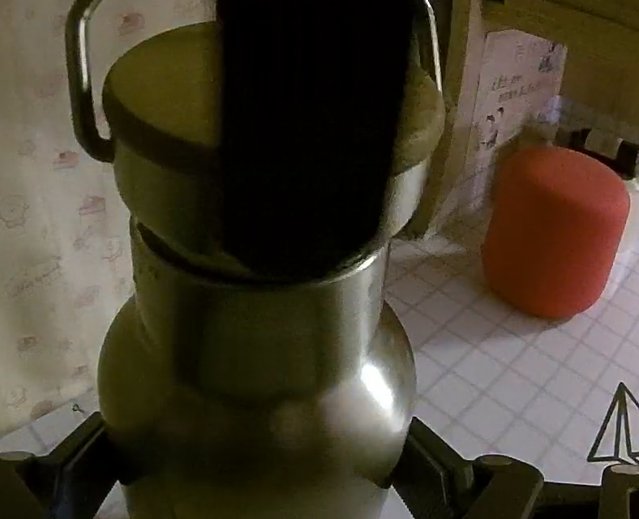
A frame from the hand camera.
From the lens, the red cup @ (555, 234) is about 30.8 centimeters away.
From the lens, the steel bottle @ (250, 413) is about 9.8 centimeters away.
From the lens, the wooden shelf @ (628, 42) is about 27.8 centimeters away.
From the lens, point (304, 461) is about 10.2 centimeters away.
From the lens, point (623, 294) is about 36.7 centimeters away.
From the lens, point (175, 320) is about 9.2 centimeters away.
